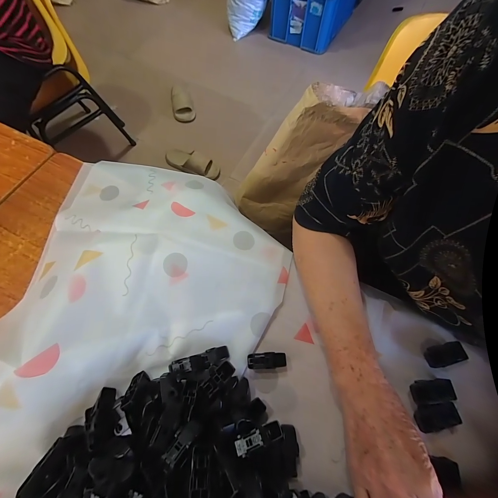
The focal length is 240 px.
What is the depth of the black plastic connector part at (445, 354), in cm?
31.0
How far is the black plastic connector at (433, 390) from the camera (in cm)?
29.3
